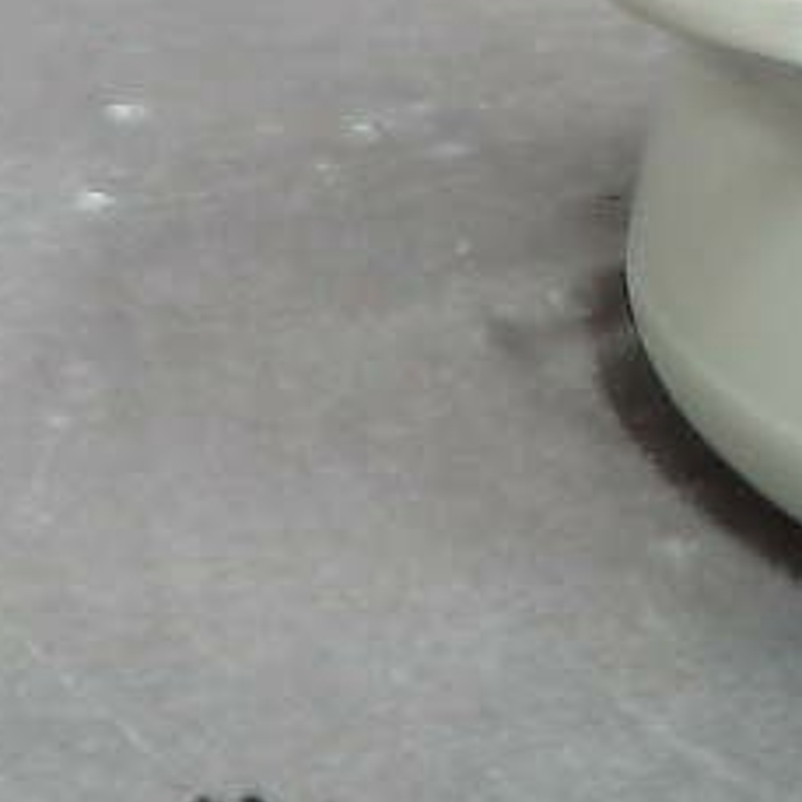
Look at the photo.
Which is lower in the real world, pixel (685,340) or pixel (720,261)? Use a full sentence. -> Of pixel (685,340) and pixel (720,261), pixel (685,340) is lower.
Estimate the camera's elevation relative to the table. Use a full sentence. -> The camera is 20.7 centimetres above the table.
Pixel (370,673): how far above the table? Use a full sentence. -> Pixel (370,673) is 0.0 centimetres above the table.
